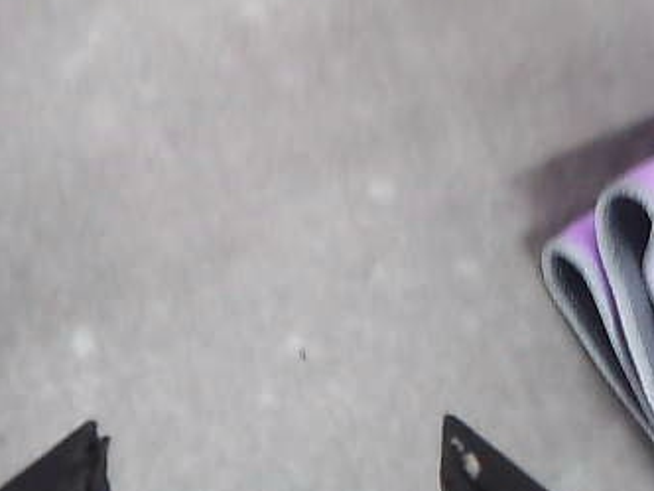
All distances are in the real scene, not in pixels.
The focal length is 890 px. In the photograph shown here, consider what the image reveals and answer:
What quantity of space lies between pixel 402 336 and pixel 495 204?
66mm

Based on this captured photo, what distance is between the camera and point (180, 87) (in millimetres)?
349

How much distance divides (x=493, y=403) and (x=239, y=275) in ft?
0.35

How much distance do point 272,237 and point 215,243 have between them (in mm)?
22

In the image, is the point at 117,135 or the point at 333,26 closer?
the point at 117,135

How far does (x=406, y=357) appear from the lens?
1.121 ft

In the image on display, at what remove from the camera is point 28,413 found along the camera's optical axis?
1.035 ft

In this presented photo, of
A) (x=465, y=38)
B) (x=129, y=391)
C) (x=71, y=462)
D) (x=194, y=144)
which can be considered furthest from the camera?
(x=465, y=38)

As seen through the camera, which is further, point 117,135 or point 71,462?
point 117,135

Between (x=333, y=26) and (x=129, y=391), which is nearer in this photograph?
(x=129, y=391)

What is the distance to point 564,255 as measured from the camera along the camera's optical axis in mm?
347

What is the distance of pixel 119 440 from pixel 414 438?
0.11 metres

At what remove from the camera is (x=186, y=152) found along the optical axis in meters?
0.34

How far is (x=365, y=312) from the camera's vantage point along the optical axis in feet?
1.12

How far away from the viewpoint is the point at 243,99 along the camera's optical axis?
1.156 feet

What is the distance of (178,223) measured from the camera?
33.8 cm

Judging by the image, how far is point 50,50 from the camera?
1.129 ft

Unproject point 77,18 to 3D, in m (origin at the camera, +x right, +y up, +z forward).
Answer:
(-0.099, 0.090, 0.348)

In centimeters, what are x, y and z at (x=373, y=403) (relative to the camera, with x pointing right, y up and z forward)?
(1.7, -5.9, 33.6)

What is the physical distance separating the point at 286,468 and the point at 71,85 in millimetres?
167

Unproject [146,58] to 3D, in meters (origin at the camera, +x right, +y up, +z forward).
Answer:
(-0.071, 0.074, 0.349)

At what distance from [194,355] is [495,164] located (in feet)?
0.47

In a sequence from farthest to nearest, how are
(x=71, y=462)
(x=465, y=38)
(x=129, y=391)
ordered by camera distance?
(x=465, y=38)
(x=129, y=391)
(x=71, y=462)
